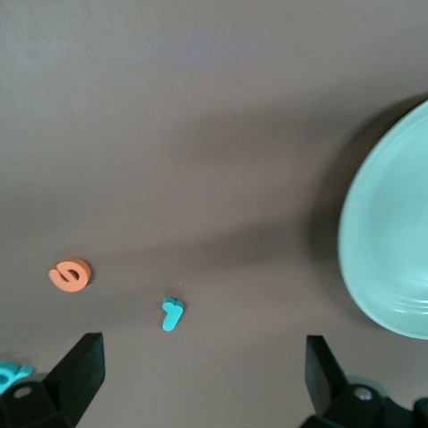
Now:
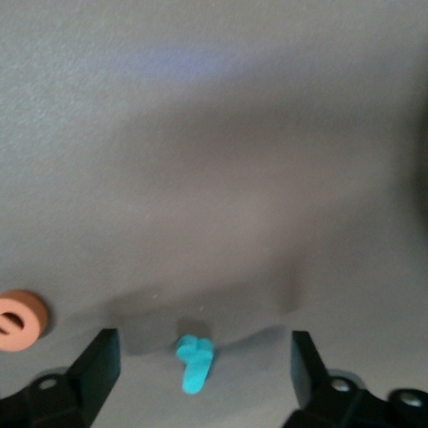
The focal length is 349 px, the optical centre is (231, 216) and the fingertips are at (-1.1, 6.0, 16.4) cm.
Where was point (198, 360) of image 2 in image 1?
[174, 311]
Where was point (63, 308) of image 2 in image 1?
[101, 271]
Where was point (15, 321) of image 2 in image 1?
[74, 275]
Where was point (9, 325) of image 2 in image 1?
[70, 276]
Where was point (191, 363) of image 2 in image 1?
[170, 313]
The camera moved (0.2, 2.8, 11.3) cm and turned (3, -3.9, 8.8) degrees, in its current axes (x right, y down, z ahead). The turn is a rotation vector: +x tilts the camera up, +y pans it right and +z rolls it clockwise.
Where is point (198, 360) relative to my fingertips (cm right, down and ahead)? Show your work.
Same point in image 1: (174, 311)
Lens distortion: small
Without the rotation = (174, 311) rotated by (-3, 3.9, -8.8) degrees = (214, 336)
Shift in y = 336 - 360 = -24 px
Pixels from centre = 336 - 216 = 120 px
Depth = (focal length * move down - pixels from centre * move ahead) / shift = (349 * 2.8 - 120 * 11.3) / (-24) = (977.2 - 1356) / (-24) = -378.8 / (-24) = 15.8 cm
Right of the camera = (x - centre x) * depth / focal length = (198 - 231) * 15.8 / 349 = -1.5 cm
Down from the camera = (y - centre y) * depth / focal length = (360 - 216) * 15.8 / 349 = 6.5 cm
From the fingertips = (right, down, depth) - fingertips = (-1.5, 6.5, 15.8) - (-1.1, 6.0, 16.4) = (-0.4, 0.5, -0.6) cm
Between the fingers? yes
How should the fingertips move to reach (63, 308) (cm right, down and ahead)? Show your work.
Same point in image 1: (101, 271)
Lens distortion: small
Without the rotation = (101, 271) rotated by (-3, 3.9, -8.8) degrees = (137, 306)
Shift in x = 137 - 63 = 74 px
Pixels from centre = 137 - 231 = -94 px
Depth = (focal length * move right - pixels from centre * move ahead) / shift = (349 * 0.2 - (-94) * 11.3) / 74 = (69.8 - (-1062.2)) / 74 = 1132 / 74 = 15.3 cm
Right of the camera = (x - centre x) * depth / focal length = (63 - 231) * 15.3 / 349 = -7.4 cm
Down from the camera = (y - centre y) * depth / focal length = (308 - 216) * 15.3 / 349 = 4.0 cm
From the fingertips = (right, down, depth) - fingertips = (-7.4, 4.0, 15.3) - (-1.1, 6.0, 16.4) = (-6.3, -2.0, -1.1) cm
Between the fingers? no
